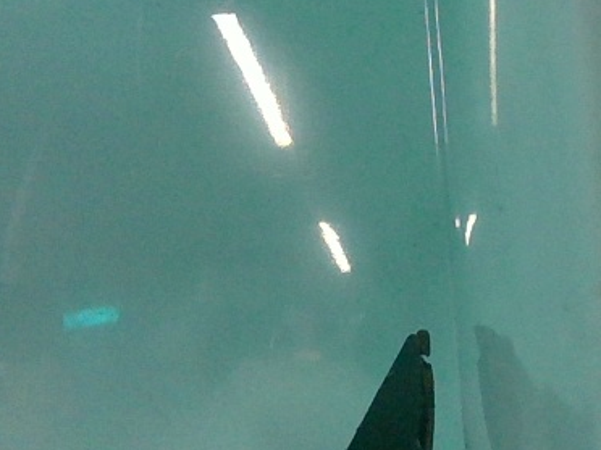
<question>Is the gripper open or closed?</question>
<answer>It can't be told for sure, because only one dark, pointed part shows at the bottom edge.</answer>
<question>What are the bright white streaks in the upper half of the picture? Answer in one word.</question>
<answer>Reflections</answer>
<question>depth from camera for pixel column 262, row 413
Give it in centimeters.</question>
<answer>15.6 cm</answer>
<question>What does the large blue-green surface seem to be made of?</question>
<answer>It looks like a smooth, glossy material, perhaps plastic or painted metal.</answer>
